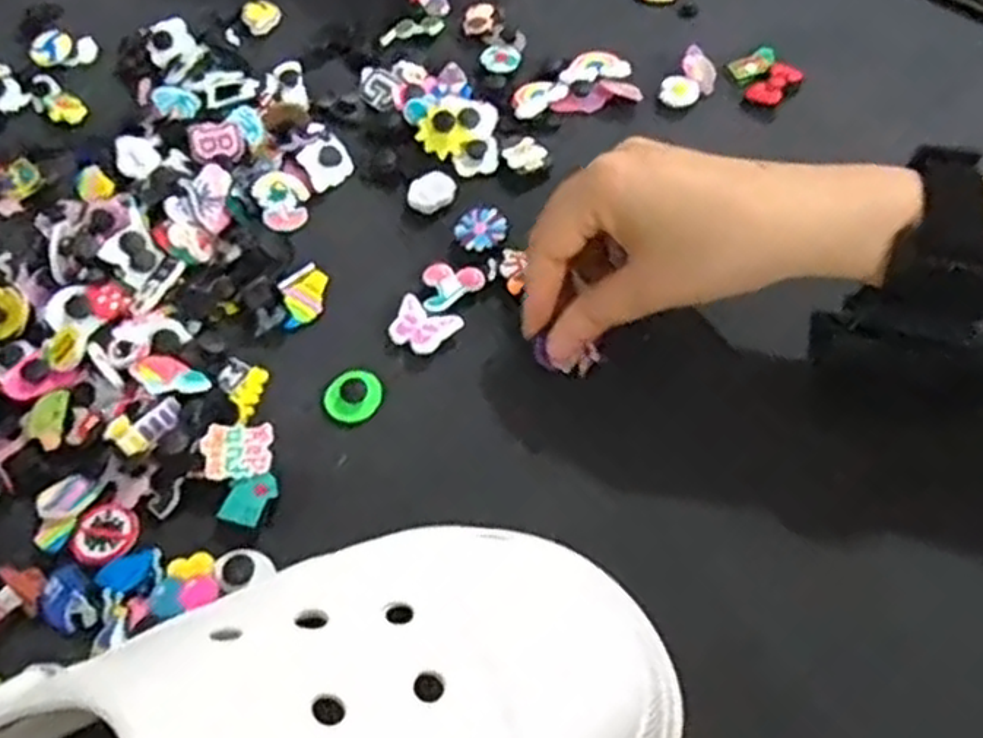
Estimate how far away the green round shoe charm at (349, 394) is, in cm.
38.2
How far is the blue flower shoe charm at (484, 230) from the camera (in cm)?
43.1
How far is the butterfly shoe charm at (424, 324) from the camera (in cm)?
40.0
